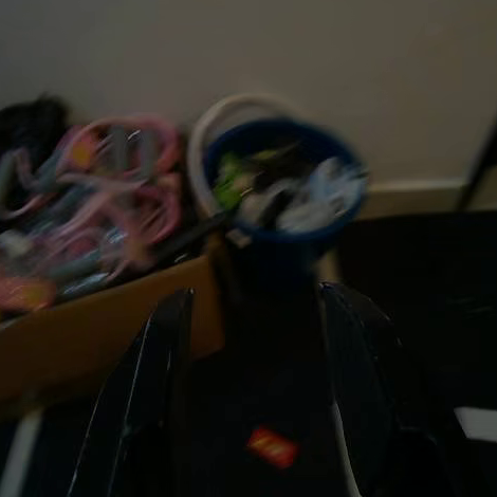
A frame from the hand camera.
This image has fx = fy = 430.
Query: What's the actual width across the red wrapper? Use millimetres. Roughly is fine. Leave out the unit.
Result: 49
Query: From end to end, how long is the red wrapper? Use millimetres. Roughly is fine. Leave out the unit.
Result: 84
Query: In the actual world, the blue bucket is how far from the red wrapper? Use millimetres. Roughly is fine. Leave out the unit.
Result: 445
